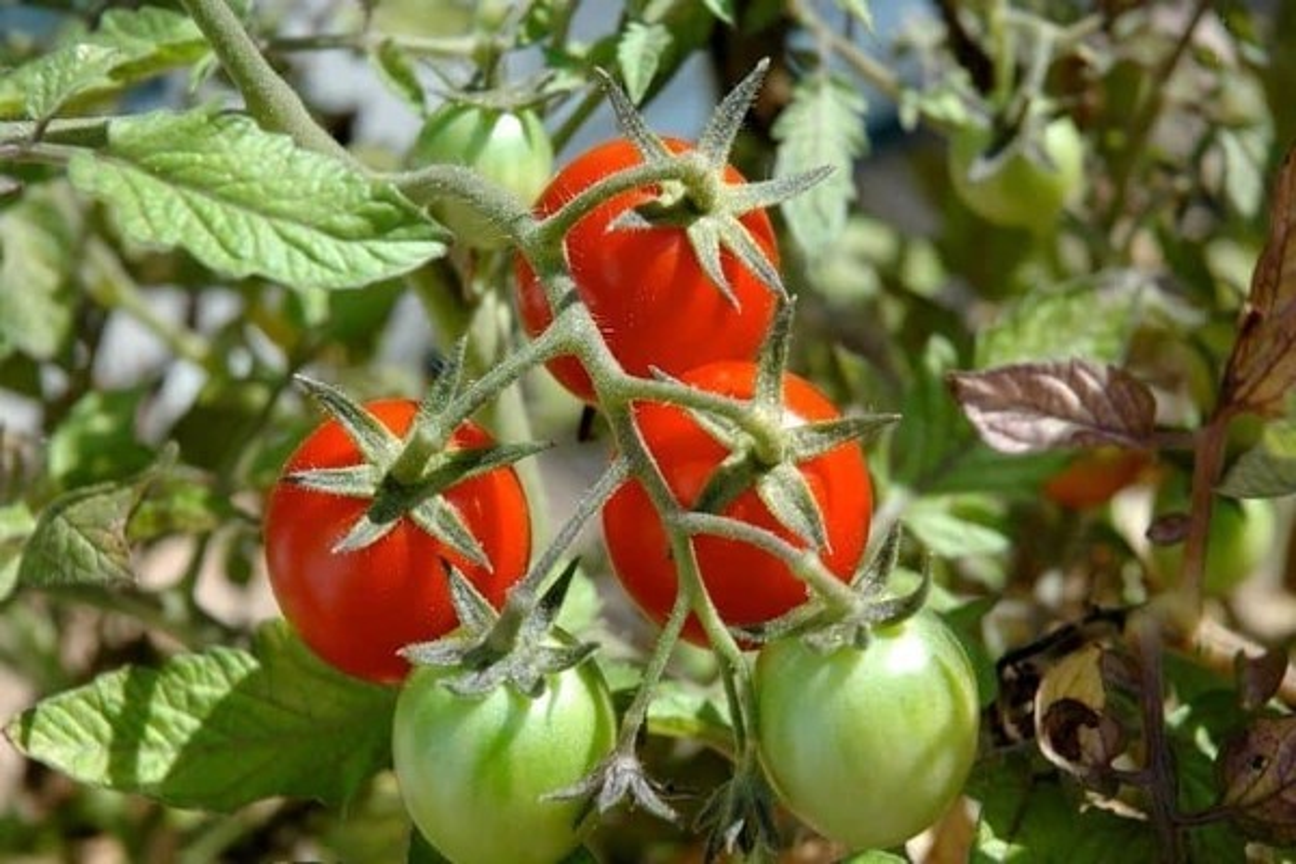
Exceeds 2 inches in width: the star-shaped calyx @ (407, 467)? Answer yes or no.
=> No.
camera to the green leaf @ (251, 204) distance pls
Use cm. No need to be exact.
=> 38 centimetres.
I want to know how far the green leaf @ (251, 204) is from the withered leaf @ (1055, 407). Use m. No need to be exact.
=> 0.11 metres.
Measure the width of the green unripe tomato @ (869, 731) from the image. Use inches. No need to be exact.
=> 1 inch.
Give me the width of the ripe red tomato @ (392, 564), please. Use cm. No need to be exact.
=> 3 centimetres.
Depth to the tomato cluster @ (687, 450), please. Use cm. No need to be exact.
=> 38 centimetres.
